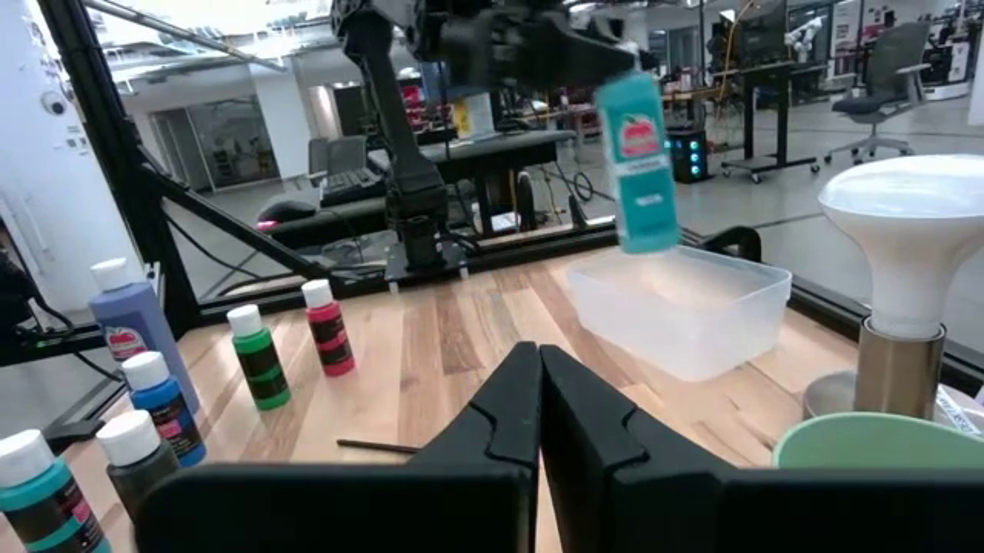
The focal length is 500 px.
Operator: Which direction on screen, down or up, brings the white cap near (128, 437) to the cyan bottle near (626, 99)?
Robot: up
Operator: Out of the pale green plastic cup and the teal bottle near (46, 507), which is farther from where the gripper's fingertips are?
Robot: teal bottle
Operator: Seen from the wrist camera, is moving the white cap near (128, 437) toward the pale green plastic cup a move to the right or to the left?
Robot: right
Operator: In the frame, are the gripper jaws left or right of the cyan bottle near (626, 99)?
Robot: left
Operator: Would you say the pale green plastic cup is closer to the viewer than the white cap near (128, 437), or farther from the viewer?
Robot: closer
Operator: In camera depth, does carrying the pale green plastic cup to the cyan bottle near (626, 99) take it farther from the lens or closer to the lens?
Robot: farther
